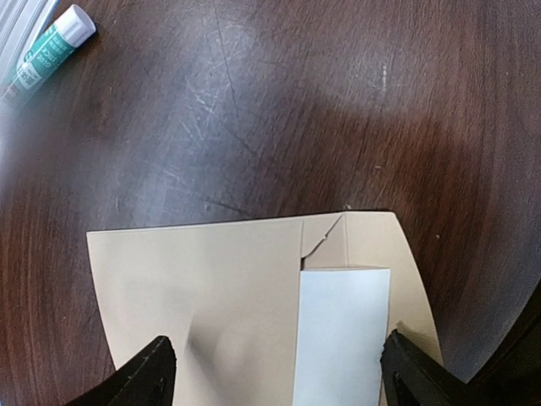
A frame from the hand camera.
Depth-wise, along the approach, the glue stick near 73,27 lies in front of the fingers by 5.8 cm.
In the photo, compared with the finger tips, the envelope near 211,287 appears higher.
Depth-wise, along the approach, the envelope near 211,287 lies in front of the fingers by 2.1 cm.
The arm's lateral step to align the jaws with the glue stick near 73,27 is 9.7 cm to the left.
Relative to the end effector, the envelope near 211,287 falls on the left.
